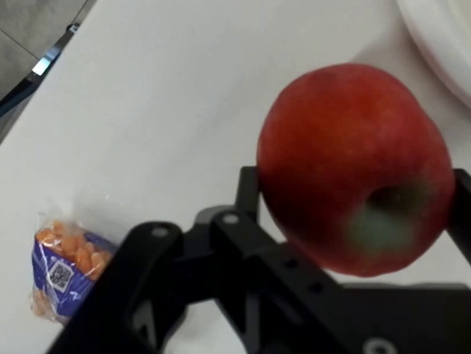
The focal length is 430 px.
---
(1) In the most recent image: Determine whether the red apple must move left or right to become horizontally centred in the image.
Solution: Left.
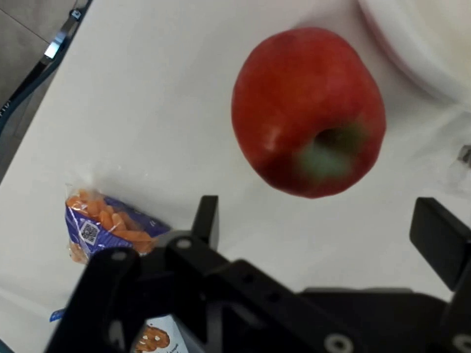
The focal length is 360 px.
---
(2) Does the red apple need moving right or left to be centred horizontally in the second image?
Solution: Left.
